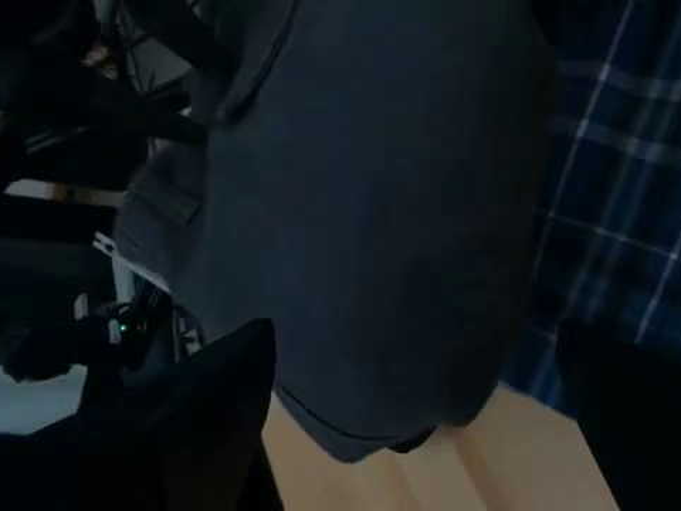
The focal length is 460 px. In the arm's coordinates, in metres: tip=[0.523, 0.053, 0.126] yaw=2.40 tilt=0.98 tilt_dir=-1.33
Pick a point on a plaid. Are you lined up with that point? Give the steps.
Plaid: pixel (657, 213)
Going straight down, the gripper lands at: (500, 331)
Gap right in the image ≈ 0.030 m
Gap up in the image ≈ 0.033 m
Image right, in the arm's axes = (cos(yaw), sin(yaw)) = (cos(2.40), sin(2.40)) = (-0.737, 0.675)
Image up, in the arm's axes = (-sin(yaw), cos(yaw)) = (-0.675, -0.737)
Move = gap right × image right + gap up × image up = 0.030 × (-0.737, 0.675) + 0.033 × (-0.675, -0.737) = (-0.044, -0.004) m
Target = tip + move = (0.523, 0.053) + (-0.044, -0.004) = (0.479, 0.049) m
Length of the move = √((-0.044)² + (-0.004)²) = 0.044 m
Lined up (within 0.02 m)? 0.044 ≥ 0.02, so no
